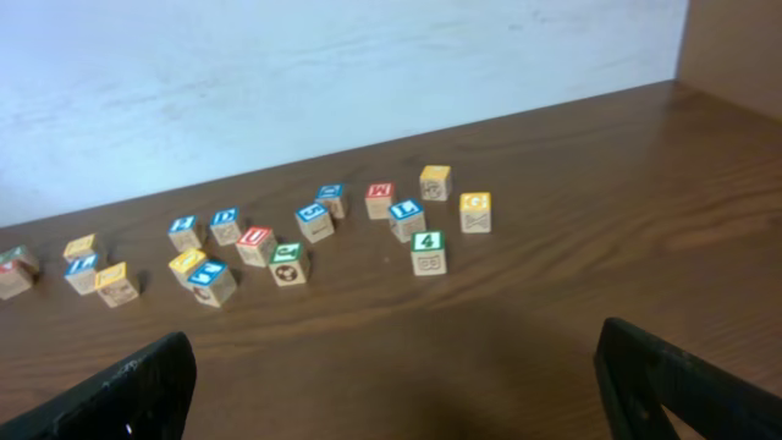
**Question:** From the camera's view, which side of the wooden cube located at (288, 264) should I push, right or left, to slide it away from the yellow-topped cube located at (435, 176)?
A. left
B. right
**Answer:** B

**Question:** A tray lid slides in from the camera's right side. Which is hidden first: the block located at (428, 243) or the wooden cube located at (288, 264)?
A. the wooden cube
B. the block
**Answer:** B

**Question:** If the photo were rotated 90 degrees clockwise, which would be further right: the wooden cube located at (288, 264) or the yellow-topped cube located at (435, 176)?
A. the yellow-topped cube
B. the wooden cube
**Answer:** A

